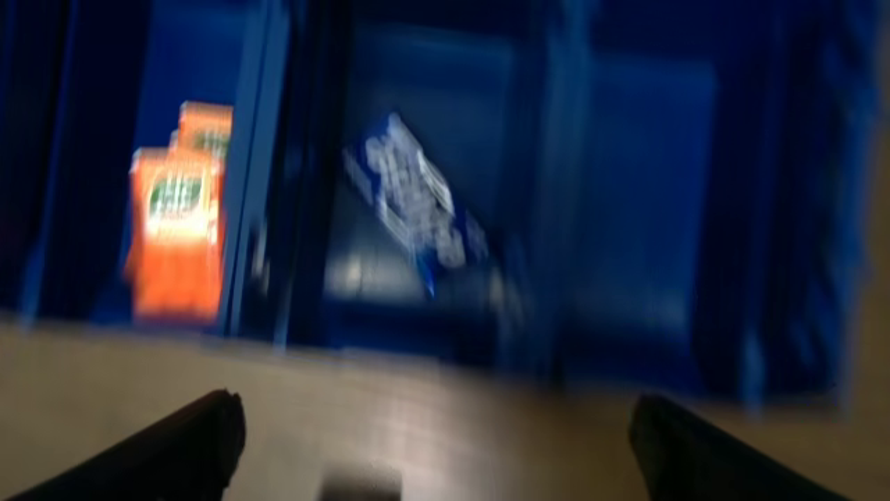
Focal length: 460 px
Question: Gripper aimed at the blue candy pack at (394,174), within 2 inches? (yes/no)
Answer: Yes

Question: In the direction the gripper is pointing, how far off is the blue candy pack at (394,174)?
Answer: Approximately 5.3 inches.

